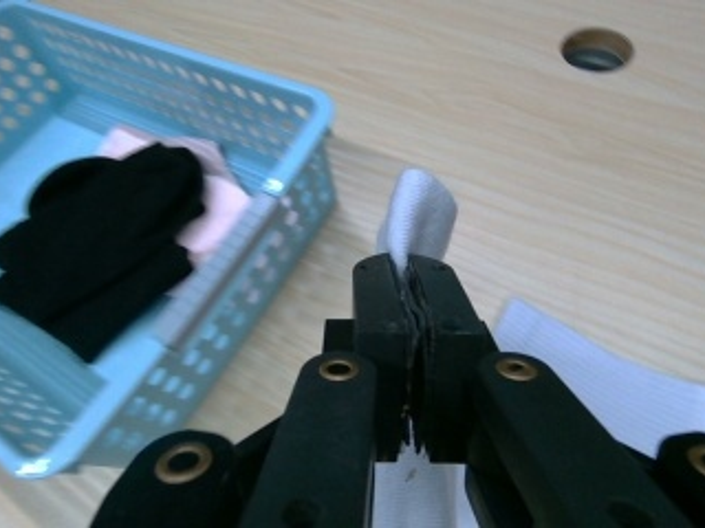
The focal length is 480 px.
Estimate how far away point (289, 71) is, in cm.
38.1
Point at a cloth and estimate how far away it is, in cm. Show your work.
Pixel: (89, 258)
Opposite edges: (27, 315), (191, 152)
Apparent size = √((191 - 27)² + (315 - 152)²) = 231 px
Physical size ≈ 14.1 cm
Distance = focal length × physical size / apparent size = 480 × 14.1 / 231 = 29.3 cm
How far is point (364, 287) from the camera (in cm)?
9.3
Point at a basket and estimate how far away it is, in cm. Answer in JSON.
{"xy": [67, 78], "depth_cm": 38.6}
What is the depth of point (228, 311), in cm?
24.6
